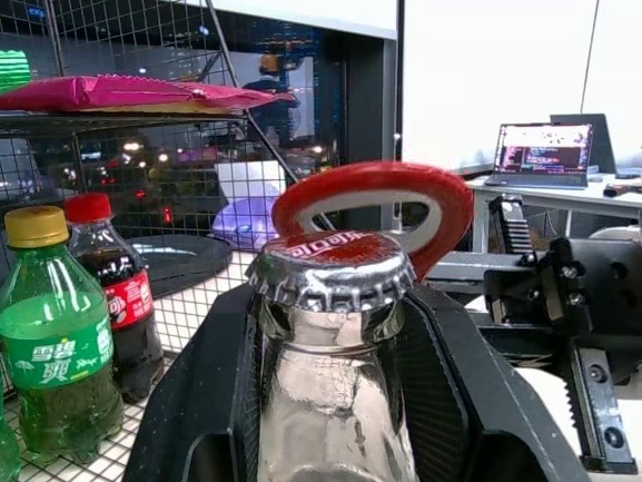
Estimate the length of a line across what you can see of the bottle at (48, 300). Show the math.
Physical size ≈ 15.4 cm
Endpoints: (34, 207), (72, 457)
Size in the image = √((72 - 34)² + (457 - 207)²) = 253 px
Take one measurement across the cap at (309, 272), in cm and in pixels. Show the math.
Physical size ≈ 2.9 cm
Endpoints: (246, 272), (414, 272)
Size in the image = 414 - 246 = 168 px
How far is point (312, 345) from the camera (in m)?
0.074
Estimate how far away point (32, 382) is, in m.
0.246
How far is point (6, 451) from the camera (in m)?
0.249
